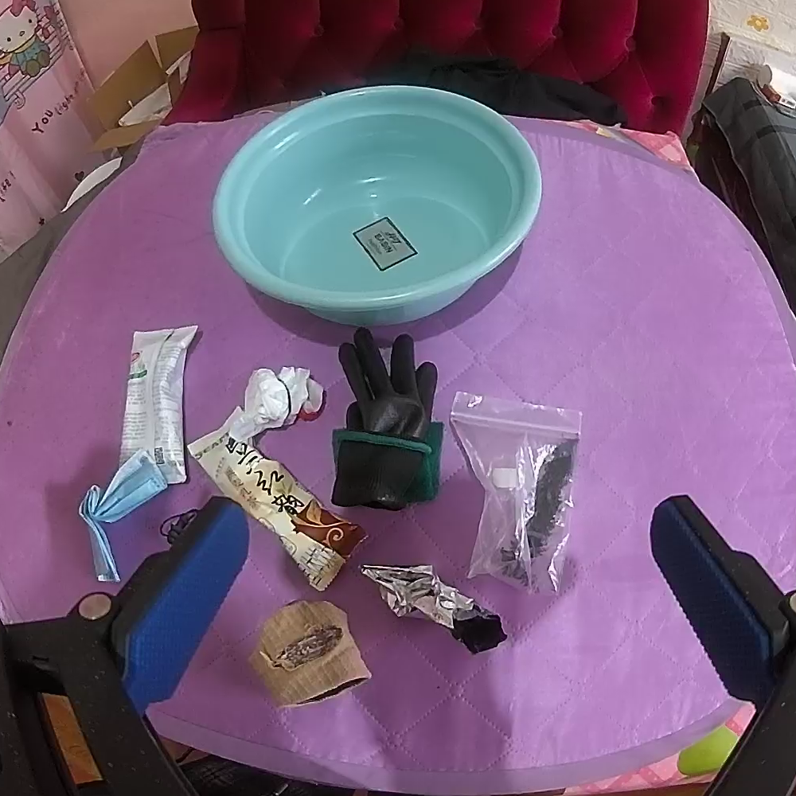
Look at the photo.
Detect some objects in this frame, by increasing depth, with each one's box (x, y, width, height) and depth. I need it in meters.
- brown cardboard cup sleeve: [251, 601, 119, 106], 0.261 m
- crumpled silver foil wrapper: [361, 564, 144, 89], 0.298 m
- brown snack wrapper: [189, 408, 176, 183], 0.312 m
- black glove: [332, 328, 105, 182], 0.313 m
- blue face mask: [80, 451, 87, 131], 0.315 m
- crumpled white tissue: [228, 366, 96, 76], 0.342 m
- white plastic packet: [119, 326, 78, 158], 0.344 m
- clear plastic zip bag: [451, 392, 131, 200], 0.346 m
- light blue plastic basin: [213, 87, 328, 239], 0.477 m
- white plastic packet: [119, 83, 53, 44], 0.993 m

